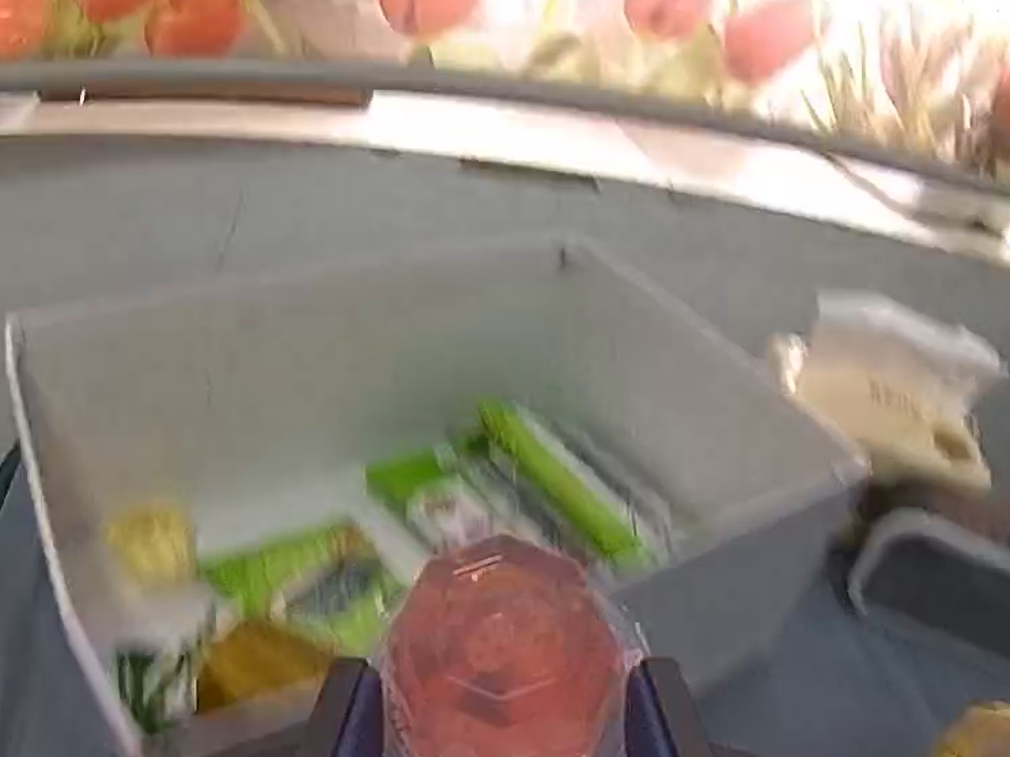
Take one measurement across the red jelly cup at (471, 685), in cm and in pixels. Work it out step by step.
True span ≈ 3.4 cm
Endpoints: (380, 675), (622, 702)
Span in pixels = √((622 - 380)² + (702 - 675)²) = 244 px
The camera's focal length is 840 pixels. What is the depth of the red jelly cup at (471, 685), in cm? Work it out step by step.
Distance = focal length × true span / span in pixels = 840 × 3.4 / 244 = 11.7 cm
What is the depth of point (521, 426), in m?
0.401
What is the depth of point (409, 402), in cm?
42.7
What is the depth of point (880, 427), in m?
0.426
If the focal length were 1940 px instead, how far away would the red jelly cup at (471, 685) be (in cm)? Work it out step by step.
Distance = focal length × true span / span in pixels = 1940 × 3.4 / 244 = 27.0 cm
